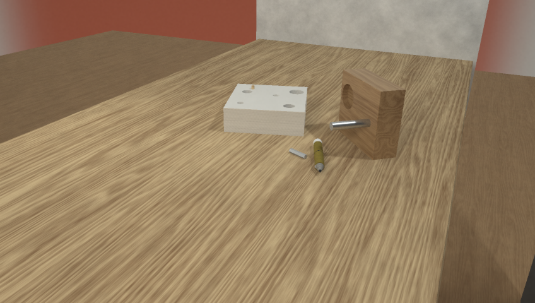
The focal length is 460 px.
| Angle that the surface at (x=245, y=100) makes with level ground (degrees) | 1 |
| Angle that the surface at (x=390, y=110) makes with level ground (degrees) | 90 |
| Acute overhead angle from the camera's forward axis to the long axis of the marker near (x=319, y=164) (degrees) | 3 |
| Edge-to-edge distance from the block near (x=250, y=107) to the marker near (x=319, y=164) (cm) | 4.8 |
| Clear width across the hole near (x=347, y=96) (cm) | 4.6 |
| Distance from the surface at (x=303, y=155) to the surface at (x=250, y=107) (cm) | 15.6 |
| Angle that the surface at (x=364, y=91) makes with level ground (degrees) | 90 |
